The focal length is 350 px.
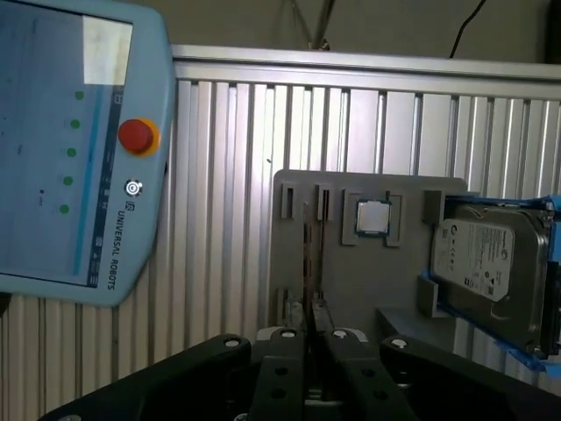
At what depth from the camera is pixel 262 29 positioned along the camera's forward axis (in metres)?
0.895

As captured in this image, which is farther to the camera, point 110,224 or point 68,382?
point 68,382

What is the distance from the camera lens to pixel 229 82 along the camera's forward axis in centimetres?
36.4

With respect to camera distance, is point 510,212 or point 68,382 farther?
point 68,382

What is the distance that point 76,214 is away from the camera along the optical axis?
339 mm

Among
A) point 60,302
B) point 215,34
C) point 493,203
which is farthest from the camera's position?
point 215,34

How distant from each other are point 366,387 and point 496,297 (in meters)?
0.242

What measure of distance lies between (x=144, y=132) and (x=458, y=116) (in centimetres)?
32.3

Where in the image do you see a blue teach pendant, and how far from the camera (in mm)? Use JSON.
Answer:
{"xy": [78, 150], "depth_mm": 334}

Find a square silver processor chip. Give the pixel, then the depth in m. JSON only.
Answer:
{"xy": [372, 217], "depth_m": 0.358}

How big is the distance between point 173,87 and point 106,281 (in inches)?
7.99

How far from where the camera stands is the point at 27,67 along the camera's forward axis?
327 mm

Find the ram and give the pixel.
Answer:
(306, 250)

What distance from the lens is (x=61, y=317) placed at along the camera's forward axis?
378 millimetres

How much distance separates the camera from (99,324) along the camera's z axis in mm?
379

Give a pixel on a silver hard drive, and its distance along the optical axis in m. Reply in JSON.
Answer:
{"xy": [486, 263], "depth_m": 0.283}

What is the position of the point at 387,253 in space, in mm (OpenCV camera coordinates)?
(115, 41, 372)

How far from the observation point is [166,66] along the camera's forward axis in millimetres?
329

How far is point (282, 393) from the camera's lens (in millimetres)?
81

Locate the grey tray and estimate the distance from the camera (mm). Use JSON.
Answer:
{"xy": [351, 272], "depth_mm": 372}

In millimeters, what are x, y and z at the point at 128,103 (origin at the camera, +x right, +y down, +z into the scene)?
(-146, -105, 328)

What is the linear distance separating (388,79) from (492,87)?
0.114 metres
